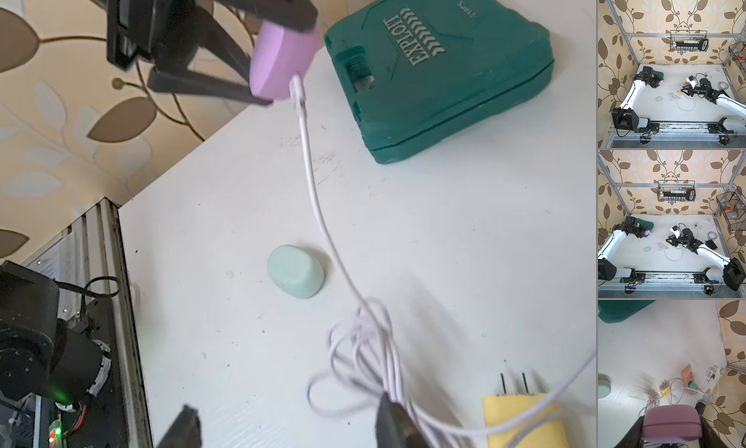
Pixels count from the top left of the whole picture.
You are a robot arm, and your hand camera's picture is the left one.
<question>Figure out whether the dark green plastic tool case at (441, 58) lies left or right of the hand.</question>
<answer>Right</answer>
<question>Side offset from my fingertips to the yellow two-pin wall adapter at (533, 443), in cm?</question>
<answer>Right: 14.3 cm</answer>
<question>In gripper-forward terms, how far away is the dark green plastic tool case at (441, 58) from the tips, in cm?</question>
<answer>37.4 cm</answer>
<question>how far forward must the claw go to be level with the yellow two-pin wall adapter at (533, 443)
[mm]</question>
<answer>90 mm</answer>
